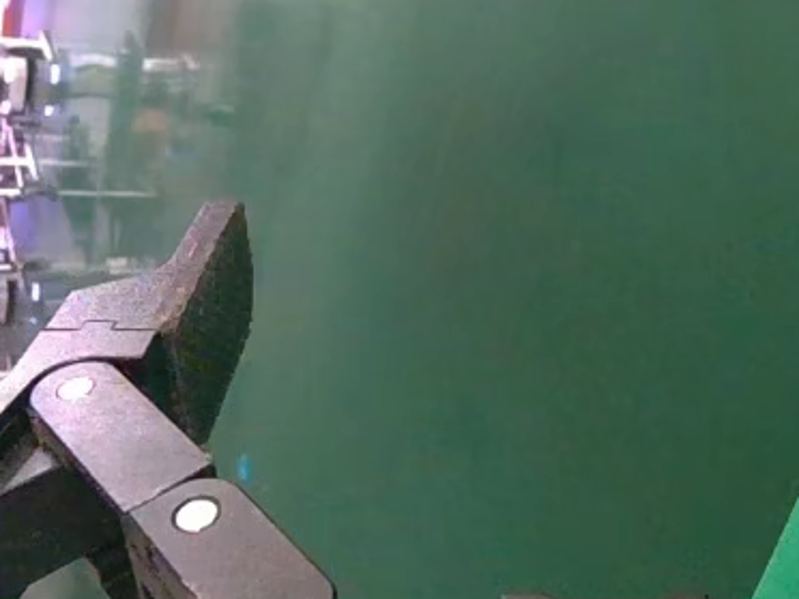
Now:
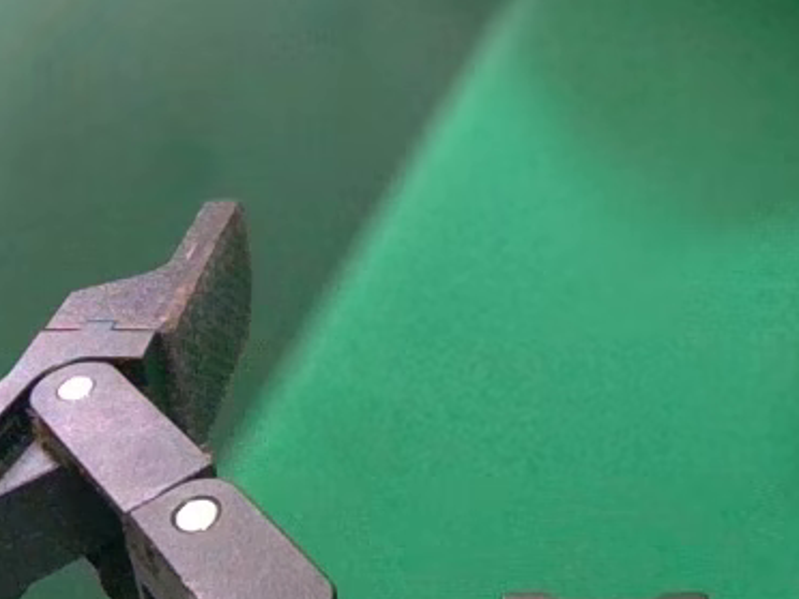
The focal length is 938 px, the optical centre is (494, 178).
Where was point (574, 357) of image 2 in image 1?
out of view
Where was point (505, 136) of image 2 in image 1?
out of view
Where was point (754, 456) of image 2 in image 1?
out of view
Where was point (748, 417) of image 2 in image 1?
out of view
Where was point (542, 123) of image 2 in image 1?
out of view
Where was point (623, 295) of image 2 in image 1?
out of view
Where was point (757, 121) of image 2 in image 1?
out of view
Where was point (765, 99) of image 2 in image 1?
out of view
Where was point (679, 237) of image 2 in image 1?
out of view
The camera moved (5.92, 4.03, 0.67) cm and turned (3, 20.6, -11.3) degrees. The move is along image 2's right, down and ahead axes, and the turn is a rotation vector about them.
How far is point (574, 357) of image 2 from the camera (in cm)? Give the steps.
Match in image 1: out of view, so can't triangulate
Estimated depth ≈ 32.1 cm
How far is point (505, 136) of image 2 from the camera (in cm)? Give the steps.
Match in image 1: out of view, so can't triangulate
Estimated depth ≈ 34.8 cm
